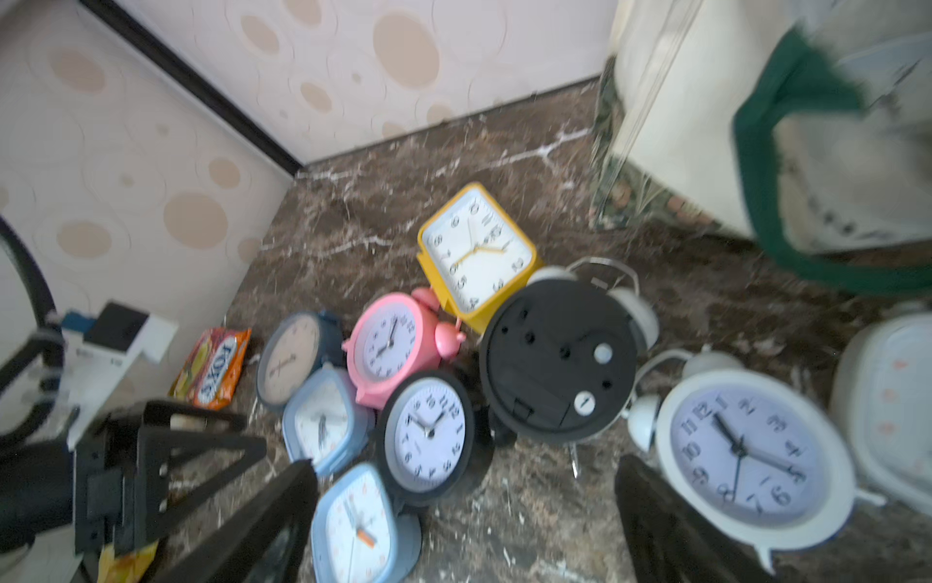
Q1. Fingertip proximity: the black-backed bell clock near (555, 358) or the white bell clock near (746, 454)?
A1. the black-backed bell clock

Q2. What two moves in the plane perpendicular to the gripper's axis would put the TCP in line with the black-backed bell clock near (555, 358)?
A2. 6.7 cm right, 6.5 cm down

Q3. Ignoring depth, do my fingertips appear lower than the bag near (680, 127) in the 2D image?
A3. yes

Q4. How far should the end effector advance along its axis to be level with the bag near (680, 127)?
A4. 16.3 cm

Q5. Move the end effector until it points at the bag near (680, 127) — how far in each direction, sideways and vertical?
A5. 13.3 cm right, 8.1 cm up

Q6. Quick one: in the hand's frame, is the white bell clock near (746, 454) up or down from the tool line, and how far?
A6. 7.6 cm down

